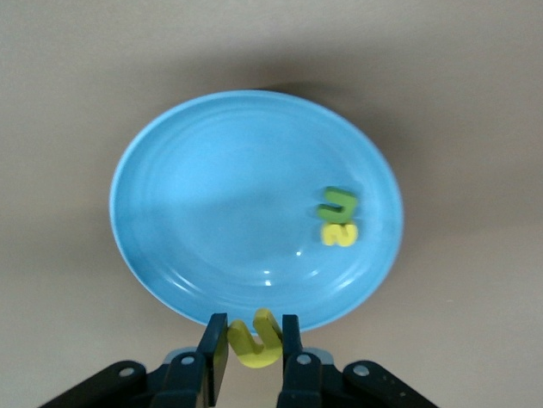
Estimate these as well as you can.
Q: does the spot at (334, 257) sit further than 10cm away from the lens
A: Yes
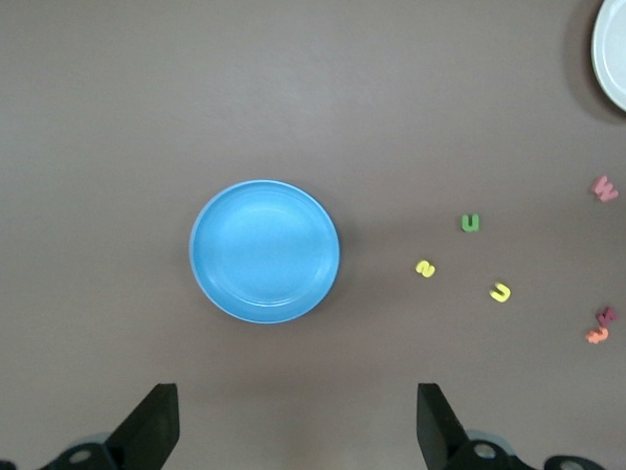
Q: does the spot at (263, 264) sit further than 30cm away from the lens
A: Yes
